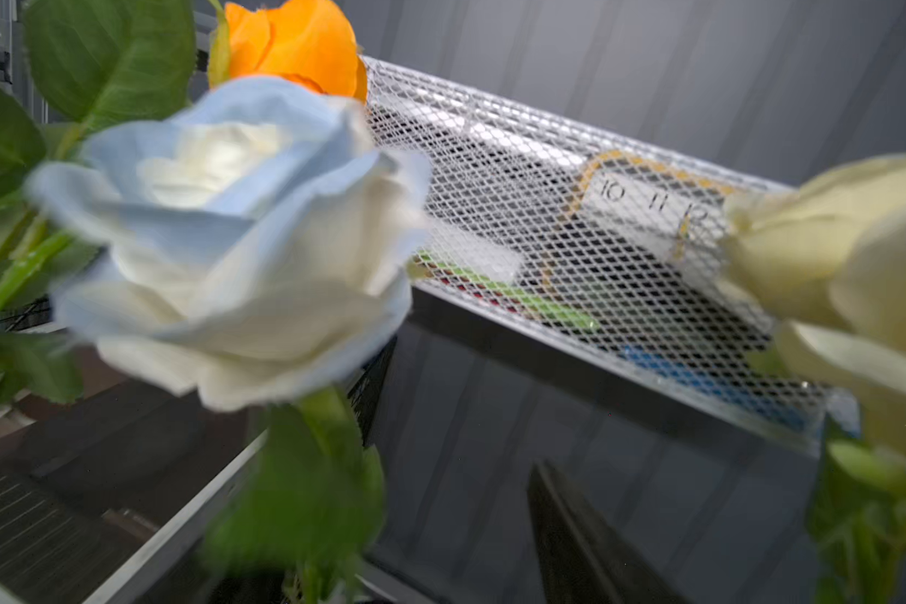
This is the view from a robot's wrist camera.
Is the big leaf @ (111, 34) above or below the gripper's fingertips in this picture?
Above
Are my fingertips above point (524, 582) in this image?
Yes
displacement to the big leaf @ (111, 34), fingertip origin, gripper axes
8.6cm to the left; 9.7cm up; 5.5cm forward
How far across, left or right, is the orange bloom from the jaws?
4.4cm to the left
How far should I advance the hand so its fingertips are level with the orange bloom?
Approx. 8.9cm
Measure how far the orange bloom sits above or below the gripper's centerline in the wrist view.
9.7cm up
